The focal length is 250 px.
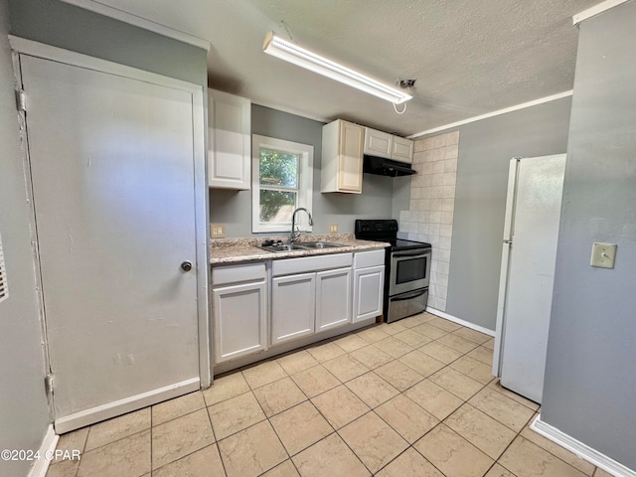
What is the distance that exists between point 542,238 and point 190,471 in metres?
2.46

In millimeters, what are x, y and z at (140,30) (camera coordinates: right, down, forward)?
(-1023, -1200, 1443)

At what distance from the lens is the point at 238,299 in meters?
1.94

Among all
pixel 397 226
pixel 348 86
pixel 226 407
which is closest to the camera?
pixel 226 407

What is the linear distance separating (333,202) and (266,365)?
76.2 inches

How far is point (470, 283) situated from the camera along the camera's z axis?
2.86 metres

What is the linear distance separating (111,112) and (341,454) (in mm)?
2258

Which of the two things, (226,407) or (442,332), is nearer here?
(226,407)

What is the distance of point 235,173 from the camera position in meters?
2.14

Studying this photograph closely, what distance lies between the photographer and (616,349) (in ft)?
4.11

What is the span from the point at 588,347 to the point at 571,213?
0.72 metres

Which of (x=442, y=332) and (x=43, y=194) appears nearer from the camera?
(x=43, y=194)

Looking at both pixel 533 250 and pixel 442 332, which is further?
pixel 442 332

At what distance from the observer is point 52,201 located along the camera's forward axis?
4.30 feet

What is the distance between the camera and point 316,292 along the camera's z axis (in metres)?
2.34

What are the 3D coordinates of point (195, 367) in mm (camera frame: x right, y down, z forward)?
(-870, 913, 1775)

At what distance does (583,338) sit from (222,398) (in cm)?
220

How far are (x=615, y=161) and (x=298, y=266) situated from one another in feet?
6.57

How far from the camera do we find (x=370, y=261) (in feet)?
8.90

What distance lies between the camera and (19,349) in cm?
112

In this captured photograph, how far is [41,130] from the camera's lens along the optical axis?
126cm

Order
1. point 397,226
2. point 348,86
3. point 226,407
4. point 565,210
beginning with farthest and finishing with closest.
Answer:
1. point 397,226
2. point 348,86
3. point 226,407
4. point 565,210

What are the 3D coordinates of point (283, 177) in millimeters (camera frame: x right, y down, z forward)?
(-384, -684, 2801)
